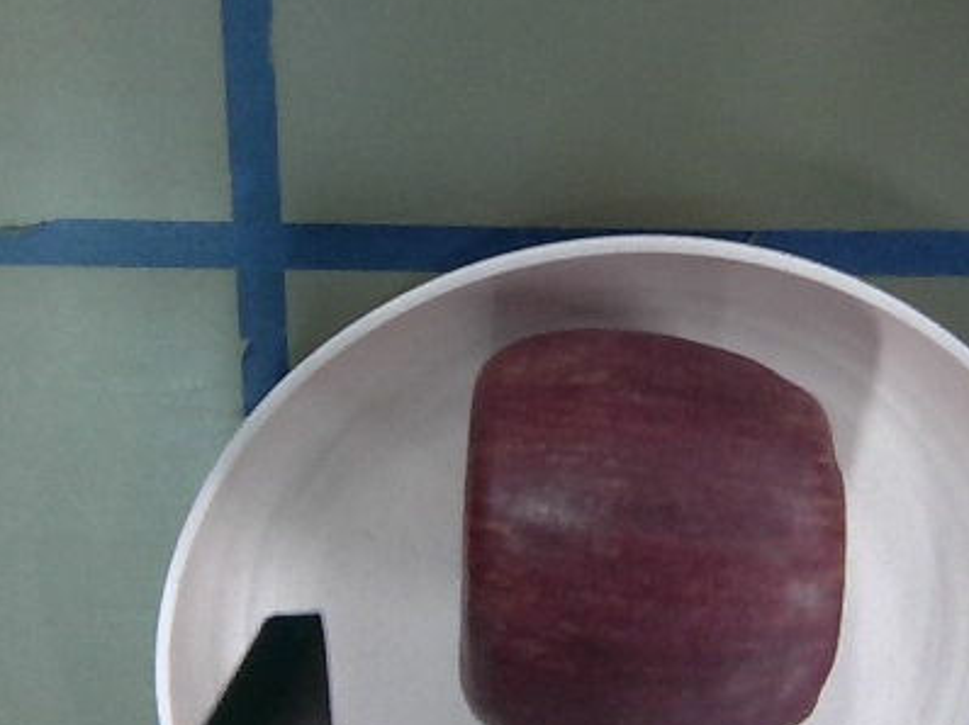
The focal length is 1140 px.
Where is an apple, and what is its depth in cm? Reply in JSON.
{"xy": [653, 521], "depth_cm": 17.3}
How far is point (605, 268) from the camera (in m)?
0.21
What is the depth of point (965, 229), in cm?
23.6
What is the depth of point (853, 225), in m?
0.23
